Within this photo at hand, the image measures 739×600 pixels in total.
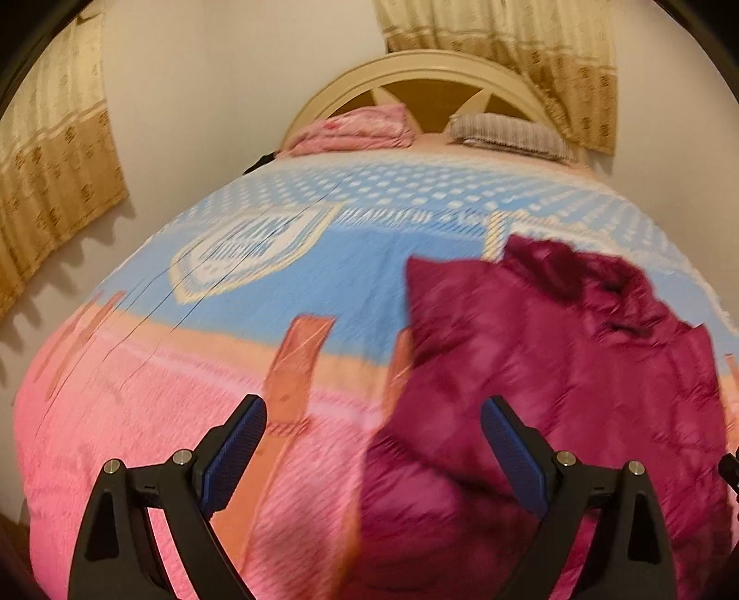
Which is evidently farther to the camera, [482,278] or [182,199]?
[182,199]

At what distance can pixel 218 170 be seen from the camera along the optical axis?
164.5 centimetres

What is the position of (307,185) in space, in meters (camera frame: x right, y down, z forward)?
(-0.180, -0.369, 0.722)

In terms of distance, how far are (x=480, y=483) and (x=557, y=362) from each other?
136mm

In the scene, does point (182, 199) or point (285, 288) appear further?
point (182, 199)

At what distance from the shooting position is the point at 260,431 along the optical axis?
0.10m

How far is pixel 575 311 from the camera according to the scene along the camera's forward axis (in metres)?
0.26

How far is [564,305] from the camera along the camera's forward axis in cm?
26.7

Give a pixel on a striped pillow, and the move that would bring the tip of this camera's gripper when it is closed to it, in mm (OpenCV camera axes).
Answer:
(508,132), offset (637, -899, 873)

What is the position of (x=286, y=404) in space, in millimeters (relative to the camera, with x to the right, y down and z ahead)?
(-76, 76, 235)

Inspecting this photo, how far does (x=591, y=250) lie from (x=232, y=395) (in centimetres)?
59.5

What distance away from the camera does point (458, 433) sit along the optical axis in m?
0.17

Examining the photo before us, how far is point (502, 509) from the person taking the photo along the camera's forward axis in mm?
129

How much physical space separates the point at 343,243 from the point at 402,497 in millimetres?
363

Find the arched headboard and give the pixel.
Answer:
(416, 69)

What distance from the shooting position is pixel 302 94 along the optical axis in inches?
52.83

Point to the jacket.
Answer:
[554,369]

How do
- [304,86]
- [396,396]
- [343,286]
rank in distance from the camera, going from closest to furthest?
[396,396]
[343,286]
[304,86]

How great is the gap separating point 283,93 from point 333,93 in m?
0.37

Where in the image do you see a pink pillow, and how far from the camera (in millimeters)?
(356, 129), 1065 millimeters

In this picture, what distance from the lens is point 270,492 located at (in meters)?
0.17
